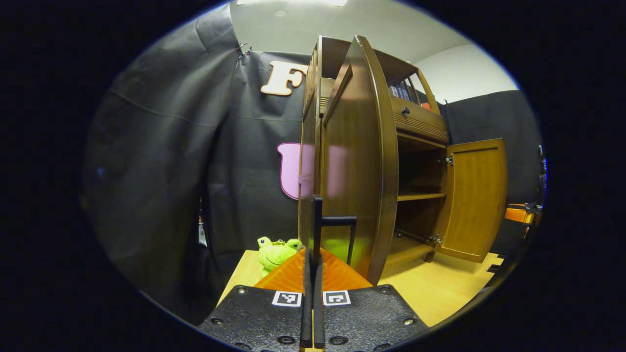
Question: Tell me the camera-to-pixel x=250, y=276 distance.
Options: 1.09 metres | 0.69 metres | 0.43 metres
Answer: 0.43 metres

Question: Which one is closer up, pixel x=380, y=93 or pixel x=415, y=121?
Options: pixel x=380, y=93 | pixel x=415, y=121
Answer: pixel x=380, y=93

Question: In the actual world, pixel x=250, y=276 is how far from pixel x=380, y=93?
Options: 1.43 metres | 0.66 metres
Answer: 0.66 metres

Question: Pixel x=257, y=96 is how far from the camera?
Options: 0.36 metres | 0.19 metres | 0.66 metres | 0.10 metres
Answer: 0.66 metres

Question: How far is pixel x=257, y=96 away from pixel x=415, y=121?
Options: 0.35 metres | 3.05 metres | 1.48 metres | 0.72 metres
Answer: 0.72 metres

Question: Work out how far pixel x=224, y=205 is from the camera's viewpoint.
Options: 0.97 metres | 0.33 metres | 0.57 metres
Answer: 0.57 metres

